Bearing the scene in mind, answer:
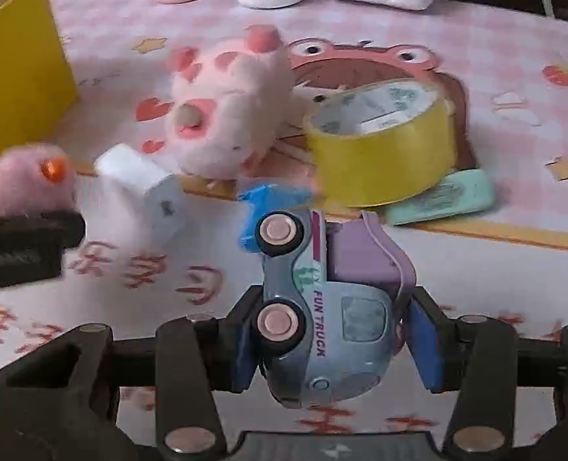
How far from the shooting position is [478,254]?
26.8 centimetres

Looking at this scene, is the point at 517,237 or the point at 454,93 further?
the point at 454,93

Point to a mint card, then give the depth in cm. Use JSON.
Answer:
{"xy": [444, 195], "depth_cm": 27.7}

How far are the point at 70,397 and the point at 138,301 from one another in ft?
0.686

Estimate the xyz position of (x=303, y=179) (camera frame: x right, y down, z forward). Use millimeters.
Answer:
(12, -34, 324)

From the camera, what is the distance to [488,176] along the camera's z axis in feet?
1.015

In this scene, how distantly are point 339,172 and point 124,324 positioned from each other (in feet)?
0.487

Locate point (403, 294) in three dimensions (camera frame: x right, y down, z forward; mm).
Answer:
(31, 17, 126)

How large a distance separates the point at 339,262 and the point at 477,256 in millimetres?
168

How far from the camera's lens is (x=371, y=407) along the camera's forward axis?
21.7 cm

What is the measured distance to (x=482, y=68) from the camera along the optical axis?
0.402 meters

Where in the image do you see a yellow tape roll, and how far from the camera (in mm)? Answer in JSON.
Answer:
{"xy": [381, 146], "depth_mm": 258}

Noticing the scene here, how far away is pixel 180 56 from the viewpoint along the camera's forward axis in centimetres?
32.2

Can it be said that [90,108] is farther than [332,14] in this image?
No

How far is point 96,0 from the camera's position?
0.603 meters

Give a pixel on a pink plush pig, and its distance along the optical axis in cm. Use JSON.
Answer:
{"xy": [227, 103], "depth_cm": 28.4}

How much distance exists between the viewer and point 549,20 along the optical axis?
0.466 meters

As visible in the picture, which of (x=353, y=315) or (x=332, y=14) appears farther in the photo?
(x=332, y=14)

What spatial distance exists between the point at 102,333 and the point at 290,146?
0.272 metres

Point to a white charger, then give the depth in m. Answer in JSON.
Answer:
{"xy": [142, 185], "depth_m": 0.267}

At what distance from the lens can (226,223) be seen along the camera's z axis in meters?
0.303
